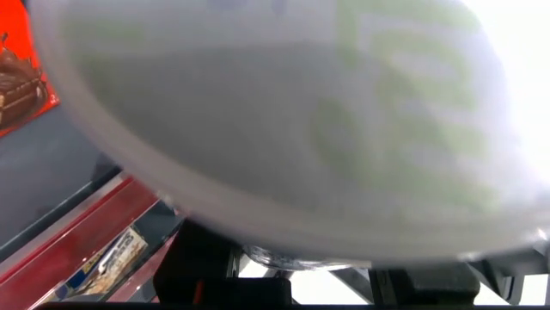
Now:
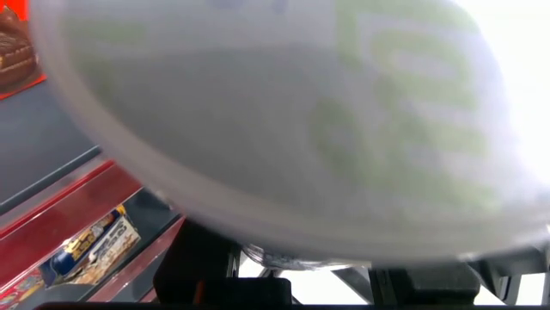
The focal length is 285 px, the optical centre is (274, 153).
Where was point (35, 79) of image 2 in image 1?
[39, 109]
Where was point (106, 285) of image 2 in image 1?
[117, 291]
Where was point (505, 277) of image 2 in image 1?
[509, 277]
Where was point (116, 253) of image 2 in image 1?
[124, 262]
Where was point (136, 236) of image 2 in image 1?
[143, 243]
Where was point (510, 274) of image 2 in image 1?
[514, 274]
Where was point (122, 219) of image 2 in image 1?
[129, 230]
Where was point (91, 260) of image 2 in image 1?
[101, 271]
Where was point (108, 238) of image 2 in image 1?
[116, 249]
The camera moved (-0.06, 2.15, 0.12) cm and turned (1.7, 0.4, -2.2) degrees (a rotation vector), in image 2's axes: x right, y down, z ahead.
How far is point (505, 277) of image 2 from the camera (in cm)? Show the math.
Same point in image 1: (509, 277)
Lens distortion: small
Corrected for the turn = (509, 277) rotated by (-1.7, -0.4, 2.2) degrees = (504, 295)
Parallax in y = 295 − 277 = 18 px
Pixels from centre = 295 − 153 = 142 px
Depth = (focal length × move down − pixels from centre × move ahead) / parallax = (285 × 2.15 − 142 × 0.12) / 18 = (612.75 − 17.04) / 18 = 595.71 / 18 = 33.1 cm
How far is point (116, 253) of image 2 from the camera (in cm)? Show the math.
Same point in image 1: (124, 262)
Lens distortion: small
Corrected for the turn = (124, 262) rotated by (-1.7, -0.4, 2.2) degrees = (115, 266)
Parallax in y = 266 − 253 = 13 px
Pixels from centre = 266 − 153 = 113 px
Depth = (focal length × move down − pixels from centre × move ahead) / parallax = (285 × 2.15 − 113 × 0.12) / 13 = (612.75 − 13.56) / 13 = 599.19 / 13 = 46.1 cm
